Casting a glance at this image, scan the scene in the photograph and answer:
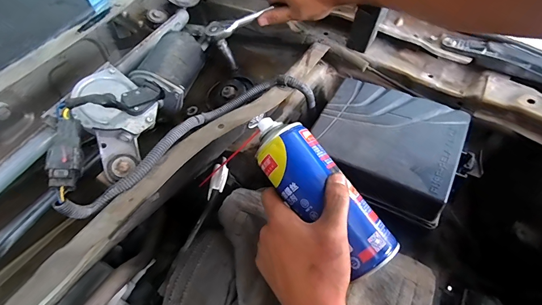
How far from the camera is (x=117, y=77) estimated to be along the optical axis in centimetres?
34.3

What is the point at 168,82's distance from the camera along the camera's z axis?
34.4 centimetres

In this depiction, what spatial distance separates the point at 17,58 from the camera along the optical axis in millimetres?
300

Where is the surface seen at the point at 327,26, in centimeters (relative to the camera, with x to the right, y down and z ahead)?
(9.3, -20.6, 51.9)

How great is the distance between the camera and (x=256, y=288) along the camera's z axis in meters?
0.324

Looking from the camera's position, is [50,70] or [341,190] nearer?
[341,190]

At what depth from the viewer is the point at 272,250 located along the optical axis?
0.303 metres

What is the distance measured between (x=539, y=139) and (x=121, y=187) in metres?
0.482

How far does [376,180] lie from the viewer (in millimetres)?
385

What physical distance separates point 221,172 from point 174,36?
17.1 centimetres

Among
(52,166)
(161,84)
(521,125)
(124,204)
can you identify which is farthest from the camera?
(521,125)

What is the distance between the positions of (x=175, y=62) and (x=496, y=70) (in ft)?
1.405

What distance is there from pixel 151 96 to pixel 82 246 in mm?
157

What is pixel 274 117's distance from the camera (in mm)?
474

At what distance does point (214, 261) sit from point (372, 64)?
0.360 metres

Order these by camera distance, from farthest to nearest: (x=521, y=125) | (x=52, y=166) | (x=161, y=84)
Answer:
(x=521, y=125), (x=161, y=84), (x=52, y=166)

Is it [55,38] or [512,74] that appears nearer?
[55,38]

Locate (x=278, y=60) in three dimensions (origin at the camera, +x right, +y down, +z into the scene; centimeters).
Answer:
(1.3, -15.9, 55.0)

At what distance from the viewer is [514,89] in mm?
425

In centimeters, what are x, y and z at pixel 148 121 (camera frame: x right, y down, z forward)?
(-13.0, -3.3, 33.7)

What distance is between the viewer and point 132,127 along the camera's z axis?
12.94 inches

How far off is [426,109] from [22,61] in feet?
1.529
